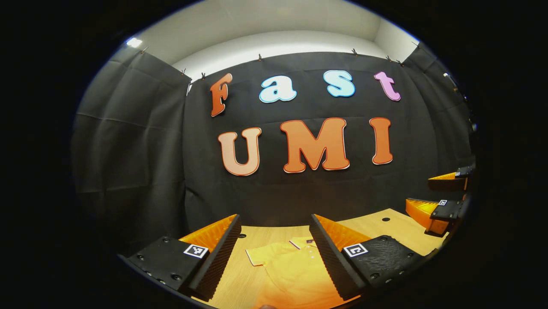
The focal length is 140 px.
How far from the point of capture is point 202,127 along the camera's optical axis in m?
0.927

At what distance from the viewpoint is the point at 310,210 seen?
757mm

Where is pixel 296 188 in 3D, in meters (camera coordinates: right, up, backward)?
(0.130, -0.203, -0.770)

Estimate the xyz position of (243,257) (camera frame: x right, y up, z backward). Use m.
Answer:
(-0.137, -0.511, -0.452)

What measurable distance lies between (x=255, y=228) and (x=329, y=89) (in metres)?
1.142

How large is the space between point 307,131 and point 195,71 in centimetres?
156.7

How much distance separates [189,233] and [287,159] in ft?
3.023

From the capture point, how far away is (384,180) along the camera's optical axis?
639 millimetres

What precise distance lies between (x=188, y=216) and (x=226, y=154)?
0.595 metres

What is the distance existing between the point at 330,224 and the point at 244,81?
1.126 m

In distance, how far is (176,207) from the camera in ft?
2.250

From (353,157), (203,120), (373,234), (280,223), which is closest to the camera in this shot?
(373,234)

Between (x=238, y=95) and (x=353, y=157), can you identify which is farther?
(x=238, y=95)

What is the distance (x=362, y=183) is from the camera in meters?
0.676

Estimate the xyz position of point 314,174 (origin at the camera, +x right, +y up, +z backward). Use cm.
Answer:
(23.3, -11.2, -74.5)

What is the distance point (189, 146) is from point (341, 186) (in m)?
1.074

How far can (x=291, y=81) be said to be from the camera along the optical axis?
81.1 cm

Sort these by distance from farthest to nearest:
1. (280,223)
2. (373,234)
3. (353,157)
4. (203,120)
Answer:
(203,120), (280,223), (353,157), (373,234)

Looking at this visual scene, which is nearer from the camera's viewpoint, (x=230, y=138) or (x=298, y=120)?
(x=298, y=120)

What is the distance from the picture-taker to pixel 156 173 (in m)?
0.630

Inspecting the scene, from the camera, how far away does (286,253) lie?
1.507 ft

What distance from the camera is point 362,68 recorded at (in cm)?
66.7

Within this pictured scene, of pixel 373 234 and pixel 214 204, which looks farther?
pixel 214 204
